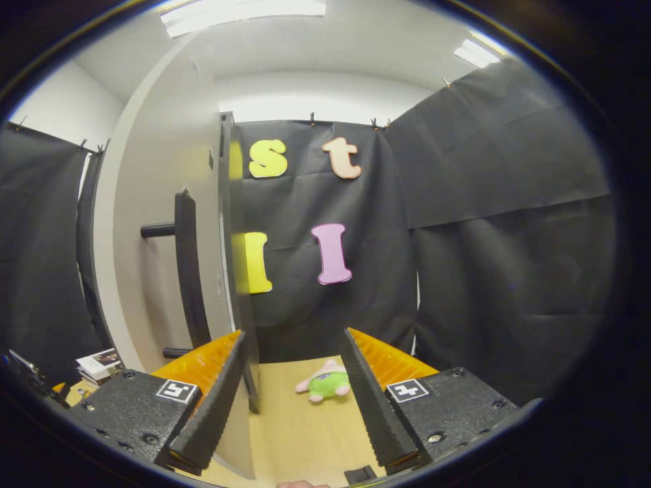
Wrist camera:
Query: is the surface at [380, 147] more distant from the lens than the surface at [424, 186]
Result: Yes.
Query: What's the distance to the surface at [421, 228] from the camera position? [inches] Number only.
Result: 37.4
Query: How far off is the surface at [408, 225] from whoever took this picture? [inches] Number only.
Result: 39.9
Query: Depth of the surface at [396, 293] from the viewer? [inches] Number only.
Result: 38.2
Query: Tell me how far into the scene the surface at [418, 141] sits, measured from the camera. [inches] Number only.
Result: 34.1
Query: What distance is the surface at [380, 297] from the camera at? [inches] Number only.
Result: 37.8
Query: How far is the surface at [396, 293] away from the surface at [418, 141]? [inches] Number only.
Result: 31.9
